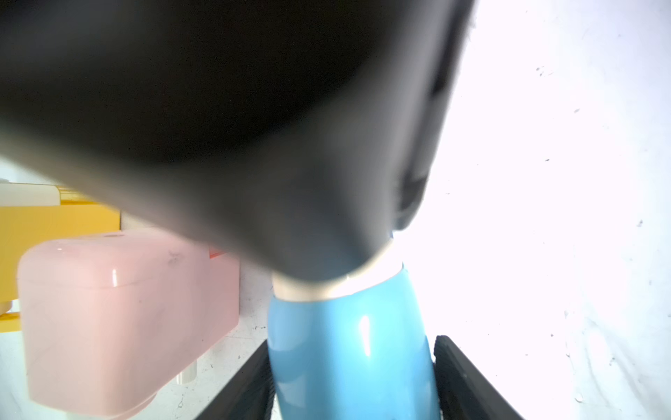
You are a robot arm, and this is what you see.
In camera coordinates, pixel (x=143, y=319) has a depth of 9.3 centimeters.
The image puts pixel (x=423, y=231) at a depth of 13.7 centimeters.
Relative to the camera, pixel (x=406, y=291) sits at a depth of 7.2 centimeters.
